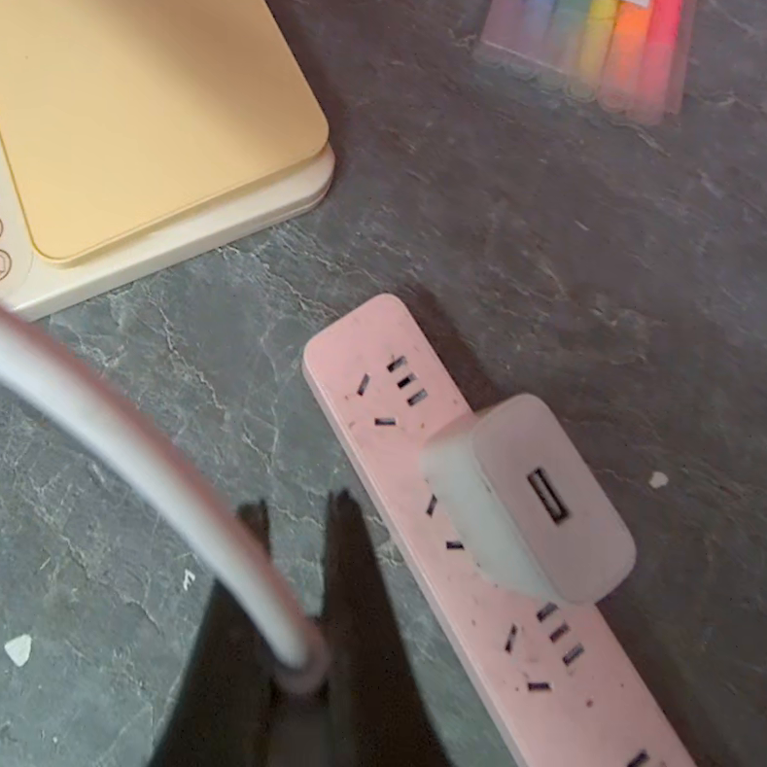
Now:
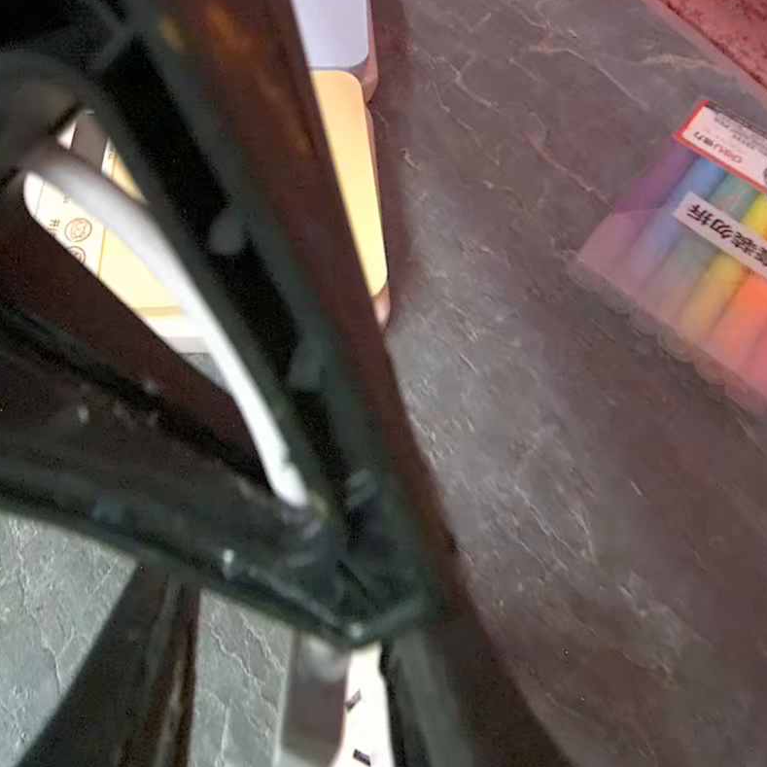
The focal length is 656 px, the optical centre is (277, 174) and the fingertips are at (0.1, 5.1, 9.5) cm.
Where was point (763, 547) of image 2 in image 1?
[684, 230]
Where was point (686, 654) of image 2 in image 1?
[653, 339]
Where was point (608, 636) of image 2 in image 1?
[594, 353]
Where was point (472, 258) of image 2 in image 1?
[387, 75]
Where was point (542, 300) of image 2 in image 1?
[460, 92]
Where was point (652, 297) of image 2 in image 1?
[552, 55]
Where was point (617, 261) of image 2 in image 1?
[515, 32]
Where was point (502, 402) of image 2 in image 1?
[455, 199]
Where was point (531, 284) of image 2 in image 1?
[446, 80]
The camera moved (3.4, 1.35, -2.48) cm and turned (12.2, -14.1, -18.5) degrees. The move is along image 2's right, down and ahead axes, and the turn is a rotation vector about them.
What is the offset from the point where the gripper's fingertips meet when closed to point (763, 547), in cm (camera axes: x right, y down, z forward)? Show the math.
In image 1: (684, 230)
Lens distortion: small
Corrected for the turn = (684, 230) rotated by (-12.2, 14.1, 18.5) degrees = (916, 603)
Shift in x = 916 - 763 = 153 px
Pixels from centre = 916 - 277 = 639 px
Depth = (focal length * move right - pixels from centre * move ahead) / shift = (656 * 3.4 - 639 * (-2.48)) / 153 = (2230.4 - (-1584.72)) / 153 = 3815.12 / 153 = 24.9 cm
Right of the camera: about 18.5 cm
Down from the camera: about 13.3 cm
From the fingertips = (right, down, depth) - fingertips = (18.5, 13.3, 24.9) - (0.1, 5.1, 9.5) = (18.4, 8.2, 15.4) cm
Would closing now pinch that exact spot? no
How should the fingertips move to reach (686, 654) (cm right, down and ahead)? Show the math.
In image 1: (653, 339)
Lens distortion: small
Corrected for the turn = (653, 339) rotated by (-12.2, 14.1, 18.5) degrees = (841, 735)
Shift in x = 841 - 686 = 155 px
Pixels from centre = 841 - 277 = 564 px
Depth = (focal length * move right - pixels from centre * move ahead) / shift = (656 * 3.4 - 564 * (-2.48)) / 155 = (2230.4 - (-1398.72)) / 155 = 3629.12 / 155 = 23.4 cm
Right of the camera: about 14.7 cm
Down from the camera: about 16.1 cm
From the fingertips = (right, down, depth) - fingertips = (14.7, 16.1, 23.4) - (0.1, 5.1, 9.5) = (14.6, 11.0, 13.9) cm
Would closing now pinch that exact spot? no
